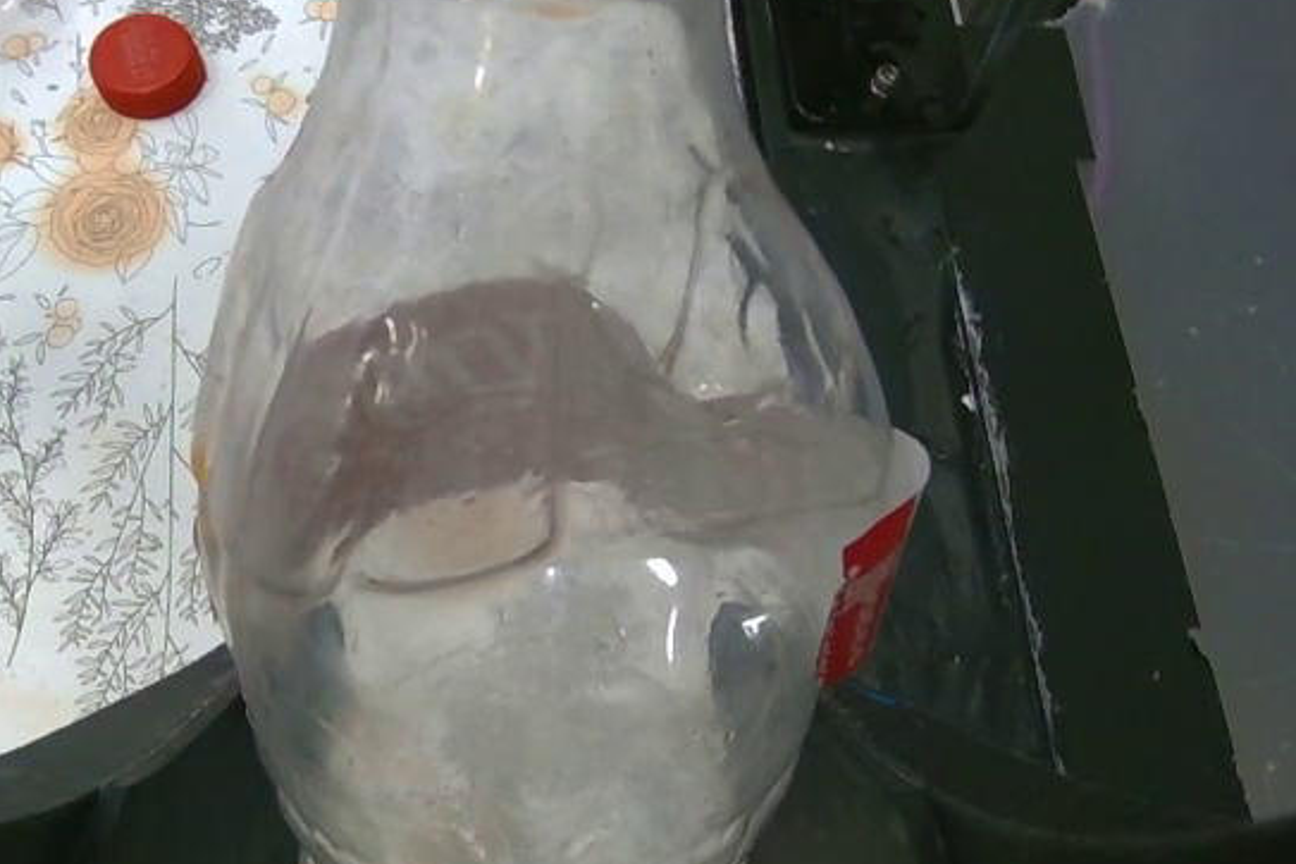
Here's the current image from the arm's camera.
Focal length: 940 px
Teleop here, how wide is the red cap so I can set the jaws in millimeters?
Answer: 39
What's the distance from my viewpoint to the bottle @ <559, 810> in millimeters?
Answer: 83
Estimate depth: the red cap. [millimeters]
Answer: 341
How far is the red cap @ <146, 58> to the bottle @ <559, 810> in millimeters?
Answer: 352
